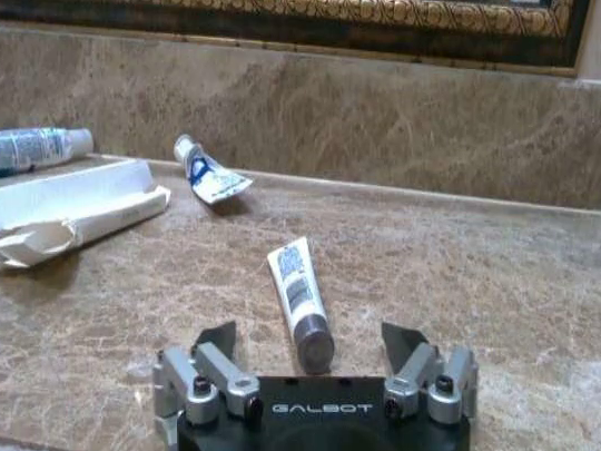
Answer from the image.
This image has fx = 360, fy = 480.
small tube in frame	Yes.
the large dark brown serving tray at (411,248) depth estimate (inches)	Not in this picture.
